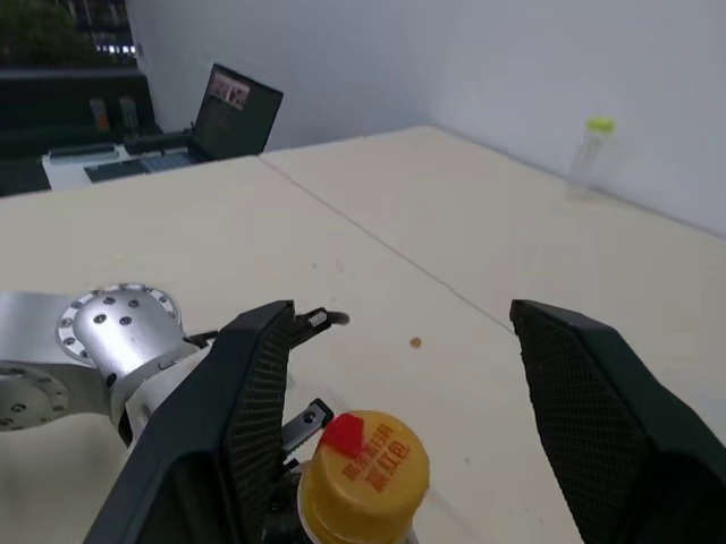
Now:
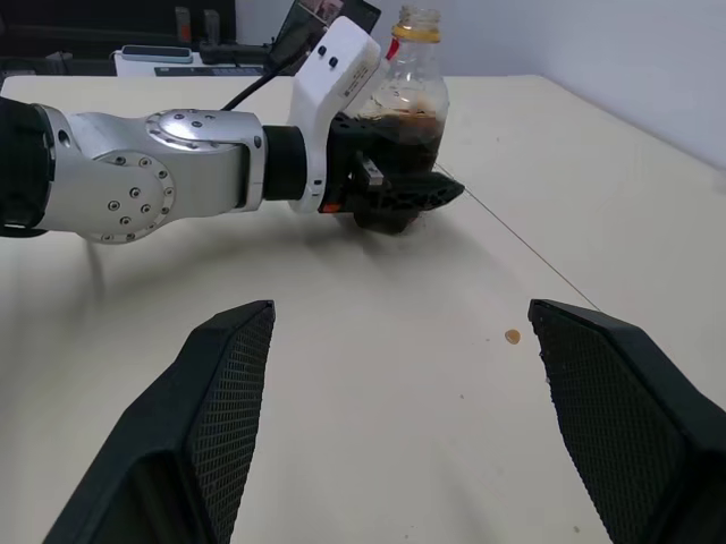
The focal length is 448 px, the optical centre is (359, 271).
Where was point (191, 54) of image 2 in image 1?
[116, 149]
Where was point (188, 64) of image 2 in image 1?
[116, 158]
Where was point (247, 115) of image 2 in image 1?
moved
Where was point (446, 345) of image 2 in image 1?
[366, 360]
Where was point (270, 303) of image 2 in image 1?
on the gripper
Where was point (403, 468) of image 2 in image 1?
hidden
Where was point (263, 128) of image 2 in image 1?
moved
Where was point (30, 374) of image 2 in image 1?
[48, 447]
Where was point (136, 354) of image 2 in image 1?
hidden
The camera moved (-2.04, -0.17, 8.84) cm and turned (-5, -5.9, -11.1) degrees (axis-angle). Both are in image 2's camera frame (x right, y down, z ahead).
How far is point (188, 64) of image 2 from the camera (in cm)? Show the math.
In image 1: (116, 158)
Lens distortion: small
With the camera's turn undone = (116, 158) rotated by (5, 5.9, 11.1) degrees = (195, 82)
Shift in y = 82 - 64 = 18 px
Pixels from centre = 82 - 271 = -189 px
Depth = (focal length · move down - pixels from centre · move ahead) / shift = (448 · (-0.17) - (-189) · 8.84) / 18 = (-76.16 - (-1670.76)) / 18 = 1594.6 / 18 = 88.6 cm
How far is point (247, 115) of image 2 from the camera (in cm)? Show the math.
In image 1: it moved, so can't triangulate
Depth ≈ 26.4 cm
